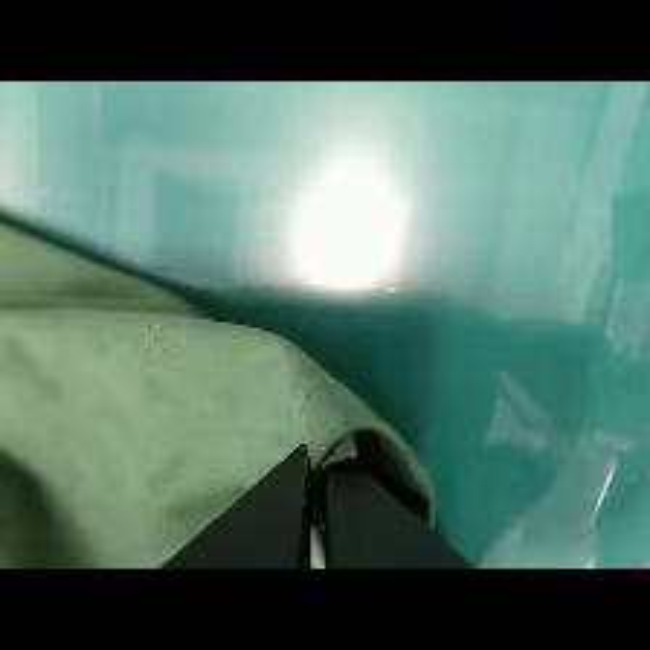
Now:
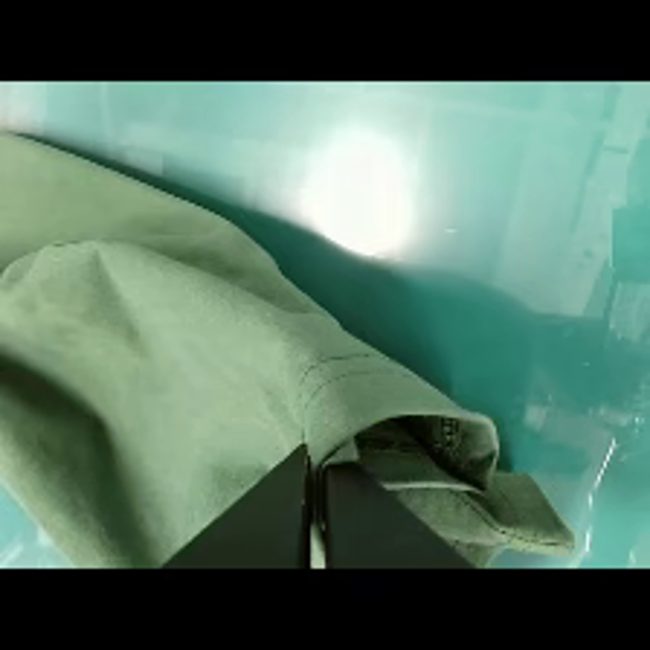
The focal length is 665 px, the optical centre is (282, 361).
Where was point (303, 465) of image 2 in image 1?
on the gripper
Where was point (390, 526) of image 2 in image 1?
on the gripper
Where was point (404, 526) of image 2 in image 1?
on the gripper
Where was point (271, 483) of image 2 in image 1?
on the gripper
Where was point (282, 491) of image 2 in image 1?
on the gripper
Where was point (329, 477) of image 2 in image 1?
on the gripper
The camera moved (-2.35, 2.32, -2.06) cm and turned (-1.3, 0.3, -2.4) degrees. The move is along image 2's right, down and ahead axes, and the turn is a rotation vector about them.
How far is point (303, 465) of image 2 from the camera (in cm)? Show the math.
In image 1: it moves with the camera, so can't triangulate
Depth by eye ≈ 15.1 cm
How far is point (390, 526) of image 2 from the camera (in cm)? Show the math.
In image 1: it moves with the camera, so can't triangulate
Depth by eye ≈ 11.8 cm
